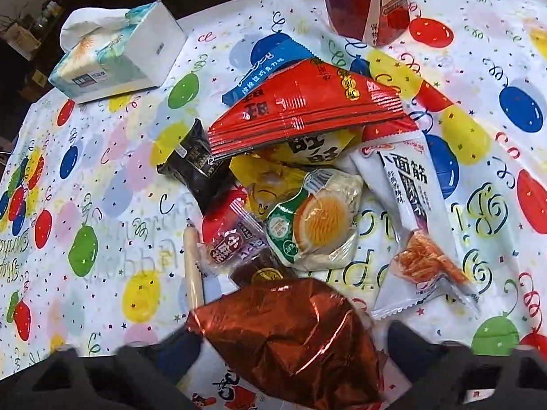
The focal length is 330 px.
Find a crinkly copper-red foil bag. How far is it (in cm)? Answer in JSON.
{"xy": [296, 339], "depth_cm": 12.4}
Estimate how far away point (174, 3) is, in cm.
157.7
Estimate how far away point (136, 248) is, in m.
0.264
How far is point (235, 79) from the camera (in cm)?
27.8
